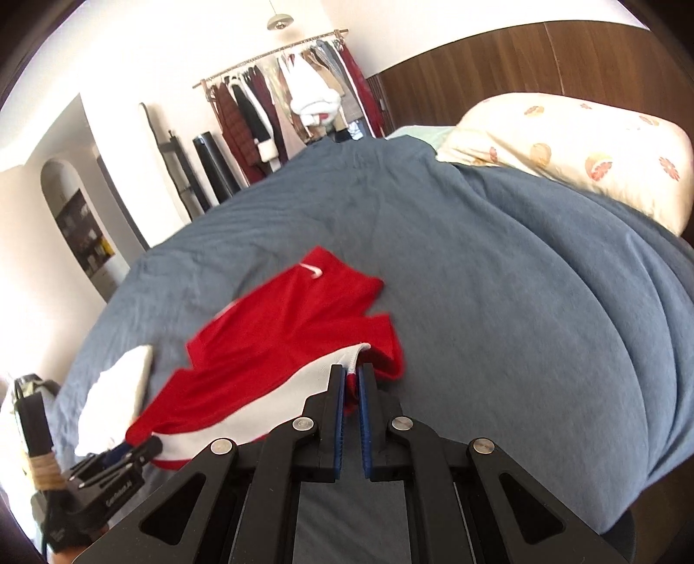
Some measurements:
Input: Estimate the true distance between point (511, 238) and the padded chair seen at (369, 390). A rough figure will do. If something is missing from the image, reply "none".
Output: none
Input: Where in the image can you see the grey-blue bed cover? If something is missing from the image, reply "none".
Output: (499, 303)
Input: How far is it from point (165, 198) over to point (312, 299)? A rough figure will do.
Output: Around 199 cm.
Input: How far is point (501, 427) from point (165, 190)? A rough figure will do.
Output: Around 226 cm.
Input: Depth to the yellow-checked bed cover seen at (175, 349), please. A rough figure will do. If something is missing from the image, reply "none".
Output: none
